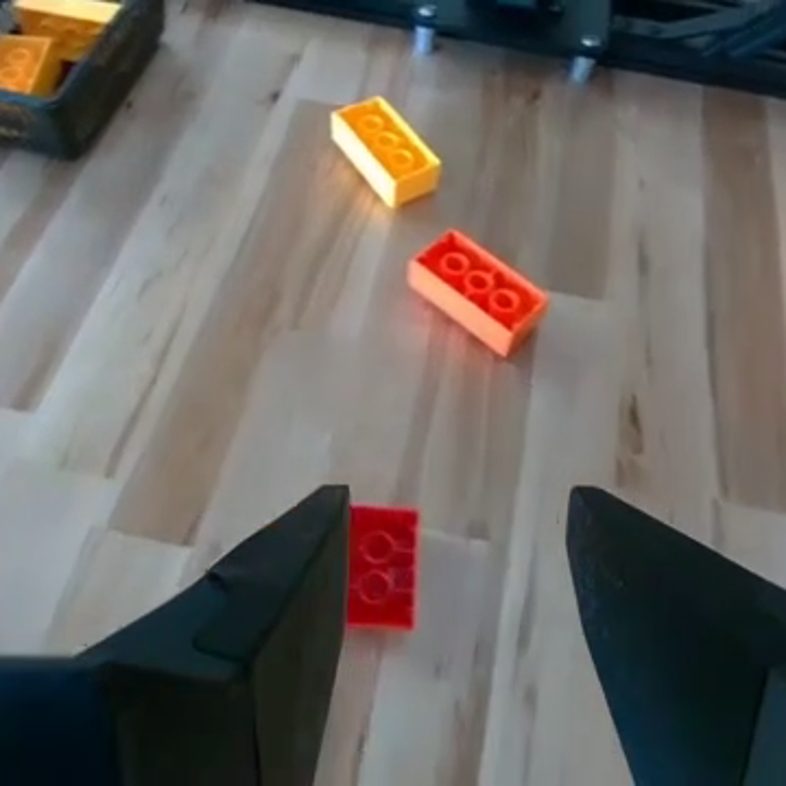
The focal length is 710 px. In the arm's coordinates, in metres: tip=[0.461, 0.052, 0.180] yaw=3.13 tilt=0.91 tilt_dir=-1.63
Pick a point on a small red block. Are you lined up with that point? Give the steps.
Small red block: pixel (383, 566)
Where the gripper would land if lowered straight down: (410, 714)
Error right in the picture ≈ -0.012 m
Error up in the picture ≈ 0.051 m
Picture right, in the arm's axes = (cos(yaw), sin(yaw)) = (cos(3.13), sin(3.13)) = (-1.000, 0.012)
Picture up, in the arm's axes = (-sin(yaw), cos(yaw)) = (-0.012, -1.000)
Move = error right × picture right + error up × picture up = -0.012 × (-1.000, 0.012) + 0.051 × (-0.012, -1.000) = (0.011, -0.051) m
Target = tip + move = (0.461, 0.052) + (0.011, -0.051) = (0.472, 0.001) m
Length of the move = √(0.011² + (-0.051)²) = 0.052 m
Lined up (within 0.02 m)? 0.052 ≥ 0.02, so no
